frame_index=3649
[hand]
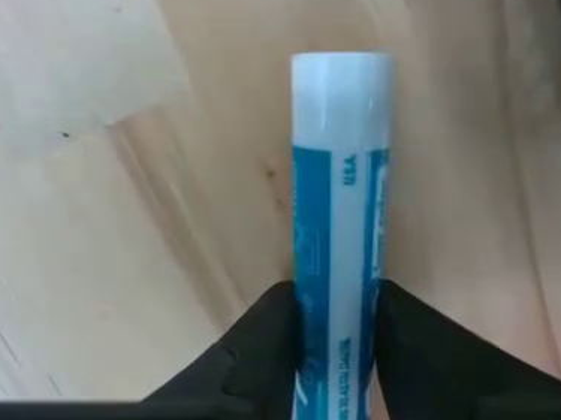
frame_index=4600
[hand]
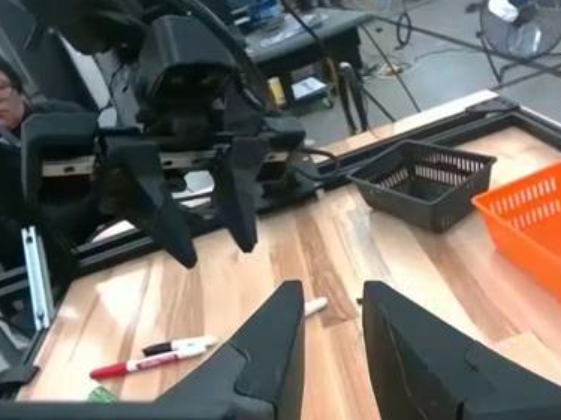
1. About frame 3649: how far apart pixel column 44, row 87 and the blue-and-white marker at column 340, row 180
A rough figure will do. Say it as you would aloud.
Sixty-three millimetres.
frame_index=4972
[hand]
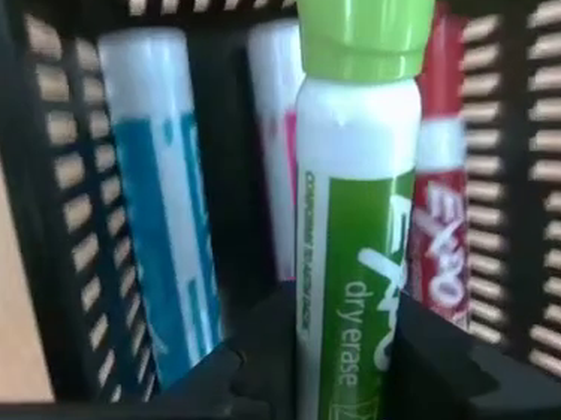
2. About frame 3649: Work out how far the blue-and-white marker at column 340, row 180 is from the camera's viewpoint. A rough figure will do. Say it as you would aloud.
Eighty-three millimetres.
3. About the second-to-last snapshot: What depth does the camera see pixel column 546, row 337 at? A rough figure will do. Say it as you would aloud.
Three hundred ninety-one millimetres.
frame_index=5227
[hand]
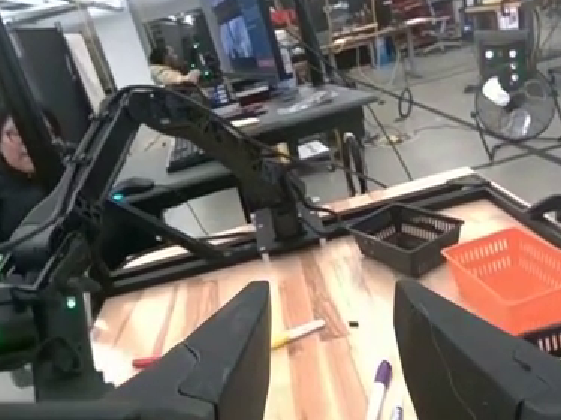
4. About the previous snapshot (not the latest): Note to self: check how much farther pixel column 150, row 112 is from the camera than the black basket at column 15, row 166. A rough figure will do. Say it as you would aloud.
Thirty-two millimetres.
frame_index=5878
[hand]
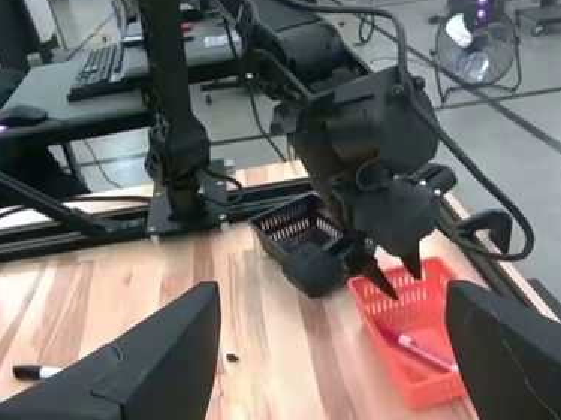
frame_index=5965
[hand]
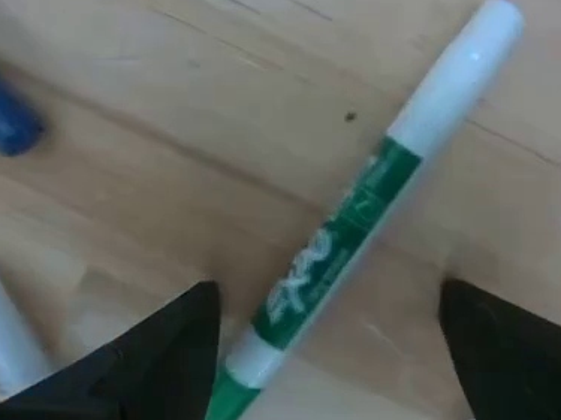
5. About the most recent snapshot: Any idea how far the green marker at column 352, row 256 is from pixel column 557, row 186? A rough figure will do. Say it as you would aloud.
Forty-three millimetres.
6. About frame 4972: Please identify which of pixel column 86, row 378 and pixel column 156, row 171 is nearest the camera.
Pixel column 86, row 378.
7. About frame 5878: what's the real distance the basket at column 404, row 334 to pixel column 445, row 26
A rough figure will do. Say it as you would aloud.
Three thousand three hundred seventeen millimetres.
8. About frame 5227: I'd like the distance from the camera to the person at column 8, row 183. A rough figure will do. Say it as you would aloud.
One thousand four hundred forty-seven millimetres.
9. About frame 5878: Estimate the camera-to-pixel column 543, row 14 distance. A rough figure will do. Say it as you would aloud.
Four thousand three hundred ninety-two millimetres.
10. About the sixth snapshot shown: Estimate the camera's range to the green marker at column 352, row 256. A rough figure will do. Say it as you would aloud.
Ninety-eight millimetres.
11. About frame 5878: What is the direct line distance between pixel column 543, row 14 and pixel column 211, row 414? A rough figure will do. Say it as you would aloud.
Five thousand forty-six millimetres.
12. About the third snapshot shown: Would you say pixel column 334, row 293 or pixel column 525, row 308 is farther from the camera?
Pixel column 525, row 308.
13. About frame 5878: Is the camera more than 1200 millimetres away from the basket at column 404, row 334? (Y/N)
N.
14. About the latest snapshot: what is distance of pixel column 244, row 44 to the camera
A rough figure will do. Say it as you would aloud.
Ninety-three millimetres.
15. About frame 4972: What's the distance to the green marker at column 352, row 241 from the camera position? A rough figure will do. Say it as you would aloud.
Sixty-four millimetres.
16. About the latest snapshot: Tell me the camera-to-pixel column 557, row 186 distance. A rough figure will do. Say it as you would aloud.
Ninety-six millimetres.
